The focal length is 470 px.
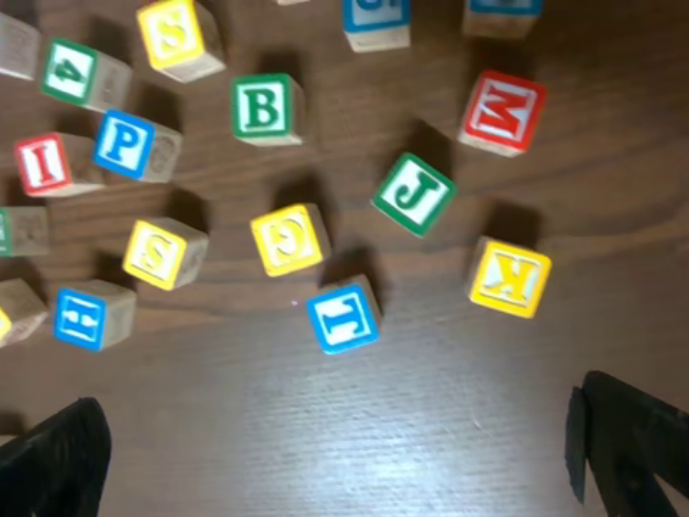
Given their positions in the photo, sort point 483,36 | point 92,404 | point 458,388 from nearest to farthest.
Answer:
point 92,404 → point 483,36 → point 458,388

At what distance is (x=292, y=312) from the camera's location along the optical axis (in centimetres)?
27.0

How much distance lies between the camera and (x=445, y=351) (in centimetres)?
26.0

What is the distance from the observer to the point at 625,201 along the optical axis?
0.237m

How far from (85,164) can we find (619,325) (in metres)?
0.305

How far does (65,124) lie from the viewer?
27.6 cm

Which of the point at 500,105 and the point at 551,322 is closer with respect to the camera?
the point at 500,105

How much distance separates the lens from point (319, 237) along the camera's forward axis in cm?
23.8

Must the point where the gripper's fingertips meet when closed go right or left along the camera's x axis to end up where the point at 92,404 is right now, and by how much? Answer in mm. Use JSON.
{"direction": "left", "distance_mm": 47}

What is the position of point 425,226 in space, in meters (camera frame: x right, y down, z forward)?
(0.038, -0.015, 0.223)

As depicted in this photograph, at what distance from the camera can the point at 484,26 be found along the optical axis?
8.83 inches

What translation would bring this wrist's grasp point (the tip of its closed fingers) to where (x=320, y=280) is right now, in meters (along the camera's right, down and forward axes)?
(-0.010, -0.022, 0.170)

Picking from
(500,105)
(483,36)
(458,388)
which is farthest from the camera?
(458,388)

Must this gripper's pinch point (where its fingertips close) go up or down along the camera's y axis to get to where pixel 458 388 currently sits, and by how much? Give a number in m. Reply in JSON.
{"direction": "down", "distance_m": 0.038}

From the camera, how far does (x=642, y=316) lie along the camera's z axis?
243mm

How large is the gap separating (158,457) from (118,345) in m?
0.077

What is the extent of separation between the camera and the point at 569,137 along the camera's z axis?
0.237 m

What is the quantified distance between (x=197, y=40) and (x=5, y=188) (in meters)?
0.168

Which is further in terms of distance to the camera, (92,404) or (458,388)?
(458,388)

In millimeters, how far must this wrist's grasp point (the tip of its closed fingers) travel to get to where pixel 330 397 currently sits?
184

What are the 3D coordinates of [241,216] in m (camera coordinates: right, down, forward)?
(-0.059, -0.024, 0.267)

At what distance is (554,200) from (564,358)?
8.4cm

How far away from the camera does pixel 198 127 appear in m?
0.264

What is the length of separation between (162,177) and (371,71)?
0.427 ft

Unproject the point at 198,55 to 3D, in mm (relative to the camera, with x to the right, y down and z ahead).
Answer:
(-73, -102, 230)

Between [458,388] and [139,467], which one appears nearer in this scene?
[458,388]
